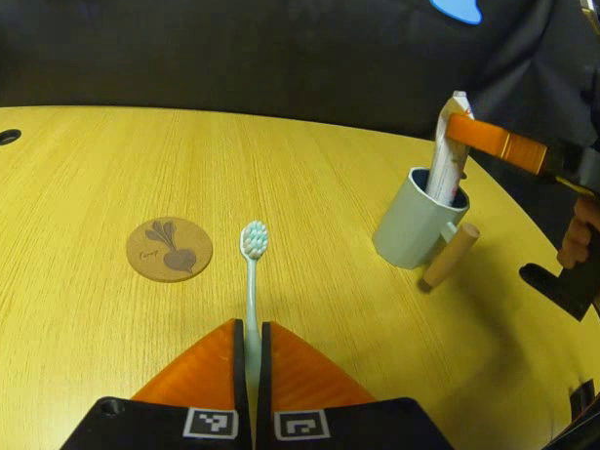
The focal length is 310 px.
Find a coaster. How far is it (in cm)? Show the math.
Position in the image: (168, 242)
Edges: (127, 249), (212, 249)
Size in pixels = 212 - 127 = 85 px
Actual size: about 7.7 cm
Distance from the camera = focal length * actual size / size in pixels = 310 * 7.7 / 85 = 28.1 cm
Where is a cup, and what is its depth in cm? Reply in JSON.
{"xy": [420, 220], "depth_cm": 26.1}
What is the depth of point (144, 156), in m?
0.387
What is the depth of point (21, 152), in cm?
34.0
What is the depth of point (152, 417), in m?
0.063
